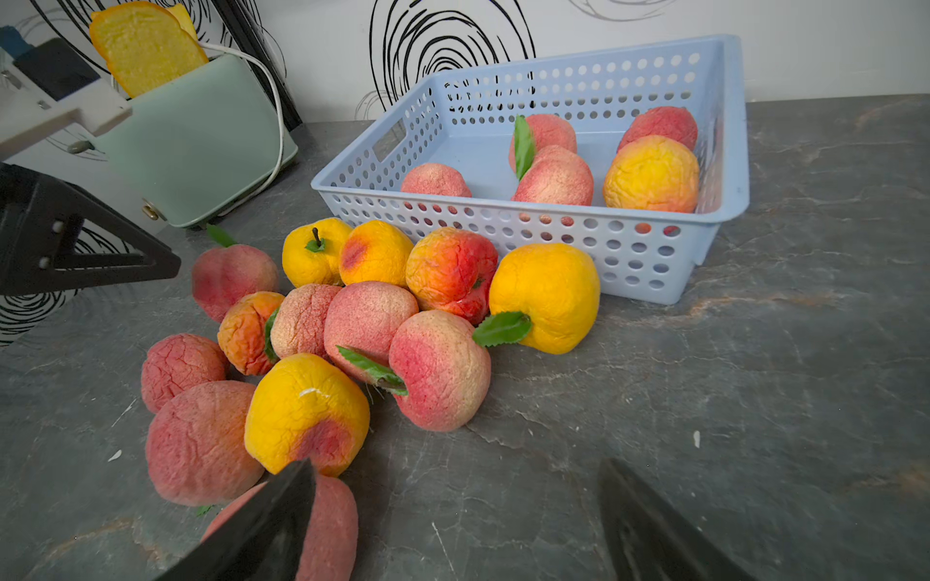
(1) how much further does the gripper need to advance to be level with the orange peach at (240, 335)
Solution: ~15.2 centimetres
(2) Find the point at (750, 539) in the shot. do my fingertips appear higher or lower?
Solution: higher
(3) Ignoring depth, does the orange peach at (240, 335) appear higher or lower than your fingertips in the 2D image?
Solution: higher
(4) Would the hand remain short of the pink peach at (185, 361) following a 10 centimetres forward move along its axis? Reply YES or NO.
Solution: YES
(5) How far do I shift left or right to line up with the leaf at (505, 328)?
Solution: 3.0 centimetres right
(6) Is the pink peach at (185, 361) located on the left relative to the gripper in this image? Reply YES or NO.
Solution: YES
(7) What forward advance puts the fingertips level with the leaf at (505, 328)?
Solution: ~11.1 centimetres
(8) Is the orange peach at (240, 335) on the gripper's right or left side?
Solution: left
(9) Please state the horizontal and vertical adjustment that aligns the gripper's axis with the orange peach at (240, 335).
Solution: 17.3 centimetres left, 5.9 centimetres down
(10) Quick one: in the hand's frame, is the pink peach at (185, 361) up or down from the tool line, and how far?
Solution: 7.6 centimetres down
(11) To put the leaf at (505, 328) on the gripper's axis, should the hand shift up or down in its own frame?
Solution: down
